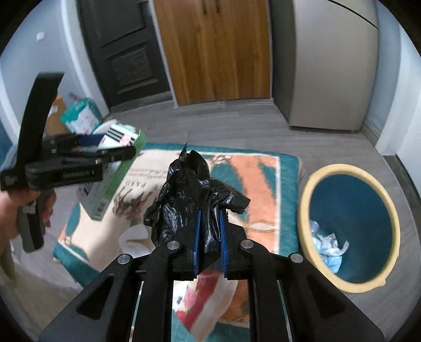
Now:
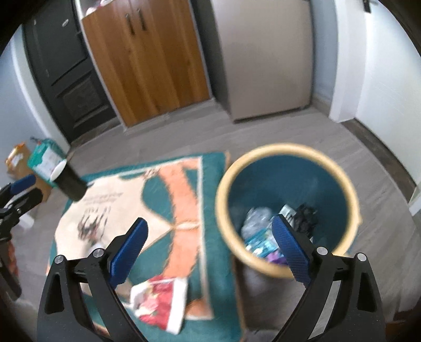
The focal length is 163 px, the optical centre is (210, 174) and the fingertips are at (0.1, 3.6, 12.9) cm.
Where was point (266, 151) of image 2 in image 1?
[342, 168]
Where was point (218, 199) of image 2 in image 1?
[302, 205]
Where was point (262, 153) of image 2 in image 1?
[339, 169]
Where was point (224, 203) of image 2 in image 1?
[308, 211]
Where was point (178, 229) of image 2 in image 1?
[251, 228]
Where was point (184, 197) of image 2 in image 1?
[260, 195]
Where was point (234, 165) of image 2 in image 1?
[316, 174]
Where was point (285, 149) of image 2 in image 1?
[356, 171]
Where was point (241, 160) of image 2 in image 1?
[322, 171]
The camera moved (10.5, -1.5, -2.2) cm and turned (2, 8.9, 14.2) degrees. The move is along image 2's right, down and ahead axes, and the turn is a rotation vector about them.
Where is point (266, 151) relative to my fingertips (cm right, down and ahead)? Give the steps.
In image 1: (342, 168)
Lens distortion: too large to triangulate
Depth by eye ~ 31.8 cm
Right of the camera ~ 11.4 cm
Down from the camera ~ -4.7 cm
Offset = (right, down, depth) - fingertips = (11.4, -4.7, 31.8) - (0.1, 3.6, 12.9) = (11.3, -8.3, 18.9) cm
Between the fingers? no
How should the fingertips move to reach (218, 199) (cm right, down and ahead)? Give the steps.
In image 1: (302, 205)
Lens distortion: too large to triangulate
Depth by eye ~ 26.0 cm
Right of the camera ~ 1.2 cm
Down from the camera ~ 4.2 cm
Offset = (right, down, depth) - fingertips = (1.2, 4.2, 26.0) - (0.1, 3.6, 12.9) = (1.1, 0.6, 13.1) cm
Between the fingers? no
